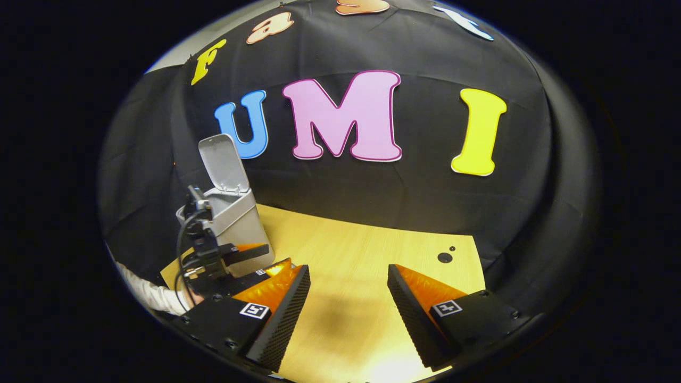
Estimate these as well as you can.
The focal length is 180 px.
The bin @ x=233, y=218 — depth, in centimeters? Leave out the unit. 34.8
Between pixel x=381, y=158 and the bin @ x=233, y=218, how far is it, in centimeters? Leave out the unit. 43.6
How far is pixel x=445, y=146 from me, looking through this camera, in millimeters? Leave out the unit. 385
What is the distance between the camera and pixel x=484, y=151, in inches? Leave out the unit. 13.5
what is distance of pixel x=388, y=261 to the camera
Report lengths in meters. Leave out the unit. 0.524
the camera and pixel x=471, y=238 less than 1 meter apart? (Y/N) Y
